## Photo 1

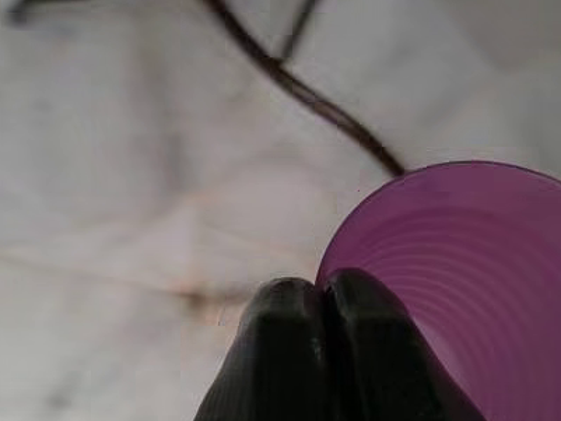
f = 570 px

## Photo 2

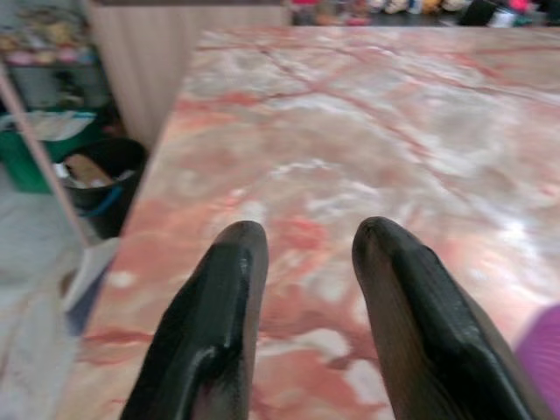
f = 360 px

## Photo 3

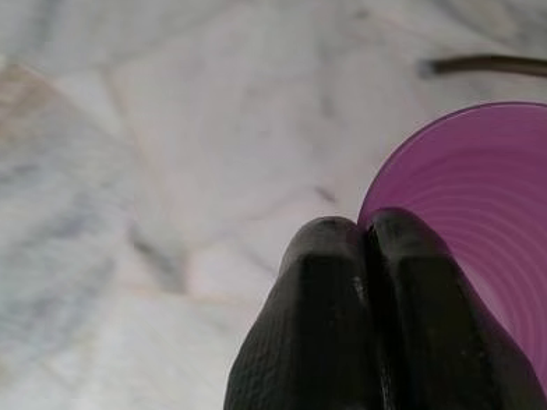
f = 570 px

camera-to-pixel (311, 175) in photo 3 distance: 78.9 centimeters
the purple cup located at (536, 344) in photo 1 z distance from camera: 14.0 centimeters
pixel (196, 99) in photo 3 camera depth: 83.6 centimeters
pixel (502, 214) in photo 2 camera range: 32.5 centimeters
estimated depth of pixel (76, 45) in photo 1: 87.2 centimeters
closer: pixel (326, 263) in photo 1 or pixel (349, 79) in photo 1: Pixel (326, 263) in photo 1
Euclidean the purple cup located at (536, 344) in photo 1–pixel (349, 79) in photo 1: 72.5 centimeters
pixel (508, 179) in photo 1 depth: 13.4 centimeters
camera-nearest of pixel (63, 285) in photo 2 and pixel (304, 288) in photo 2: Pixel (304, 288) in photo 2
